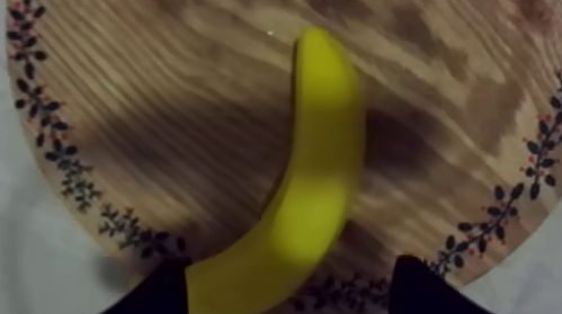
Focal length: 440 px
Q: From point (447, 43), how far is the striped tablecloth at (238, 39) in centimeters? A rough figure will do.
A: This image doesn't seem to have a striped tablecloth in it.
Q: Does this frame include the board? True or false?
A: true
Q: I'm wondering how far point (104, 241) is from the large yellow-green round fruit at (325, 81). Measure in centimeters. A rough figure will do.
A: I can't see the large yellow-green round fruit here.
